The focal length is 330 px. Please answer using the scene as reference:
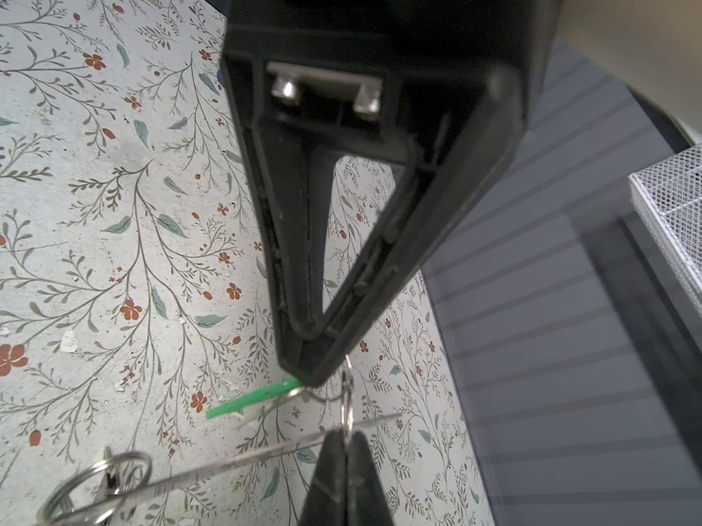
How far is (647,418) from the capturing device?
1.520 feet

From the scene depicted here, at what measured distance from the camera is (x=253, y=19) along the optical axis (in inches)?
2.81

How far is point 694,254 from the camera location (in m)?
0.379

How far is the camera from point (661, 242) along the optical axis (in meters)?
0.422

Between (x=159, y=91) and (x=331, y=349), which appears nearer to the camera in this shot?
(x=331, y=349)

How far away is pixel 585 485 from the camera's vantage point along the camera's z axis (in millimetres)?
492

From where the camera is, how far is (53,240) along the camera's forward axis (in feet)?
0.798

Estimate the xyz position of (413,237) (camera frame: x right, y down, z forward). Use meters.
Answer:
(0.012, -0.005, 0.067)

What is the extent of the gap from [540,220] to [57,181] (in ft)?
2.201

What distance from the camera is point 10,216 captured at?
0.229m

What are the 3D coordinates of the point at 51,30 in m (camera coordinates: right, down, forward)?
(-0.282, -0.205, 0.307)

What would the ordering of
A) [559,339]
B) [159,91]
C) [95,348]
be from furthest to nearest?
[559,339] > [159,91] > [95,348]

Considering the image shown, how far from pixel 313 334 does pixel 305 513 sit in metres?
0.036

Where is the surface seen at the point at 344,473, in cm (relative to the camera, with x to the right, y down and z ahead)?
(-0.2, 4.5, 7.6)

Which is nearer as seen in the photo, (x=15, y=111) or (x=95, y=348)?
(x=95, y=348)

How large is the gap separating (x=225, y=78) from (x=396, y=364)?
46.9cm

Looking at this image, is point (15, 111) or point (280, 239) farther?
point (15, 111)

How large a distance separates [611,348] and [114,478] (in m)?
0.617

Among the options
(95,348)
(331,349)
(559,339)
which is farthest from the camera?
(559,339)

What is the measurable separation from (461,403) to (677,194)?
0.441 metres

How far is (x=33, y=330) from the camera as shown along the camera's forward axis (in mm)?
215

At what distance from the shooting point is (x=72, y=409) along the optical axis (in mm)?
214

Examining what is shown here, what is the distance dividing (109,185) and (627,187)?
693 millimetres
